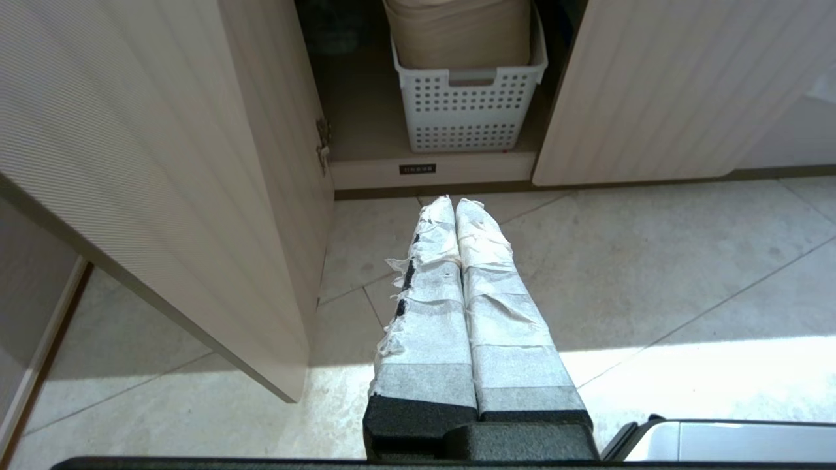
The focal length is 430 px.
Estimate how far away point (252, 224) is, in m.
0.445
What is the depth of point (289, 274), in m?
0.572
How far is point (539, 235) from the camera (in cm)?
86.6
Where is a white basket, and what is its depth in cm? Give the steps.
Position in the image: (466, 105)
Opposite edges: (403, 100), (542, 73)
Apparent size = sqrt((542 - 403)^2 + (100 - 73)^2) = 142 px
Real size ≈ 24.7 cm
Distance = focal length * real size / apparent size = 430 * 24.7 / 142 = 74.8 cm
